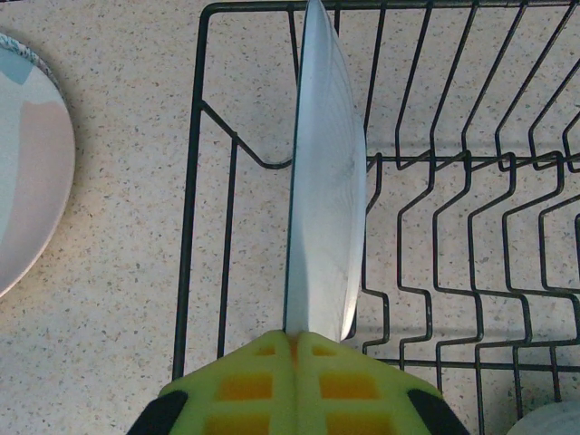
Of the two, the surface at [316, 391] and the surface at [242, 74], the farther is the surface at [242, 74].
Seen from the camera, the surface at [257, 137] lies at a depth of three hundred three millimetres.
Looking through the camera, the surface at [15, 54] is about three hundred ten millimetres away.
The range from the camera to the surface at [369, 117] is three hundred millimetres.
The real-world distance between the surface at [316, 391] and the surface at [242, 74] is approximately three hundred three millimetres.
Seen from the camera, the surface at [463, 304] lies at a depth of two hundred sixty-eight millimetres.
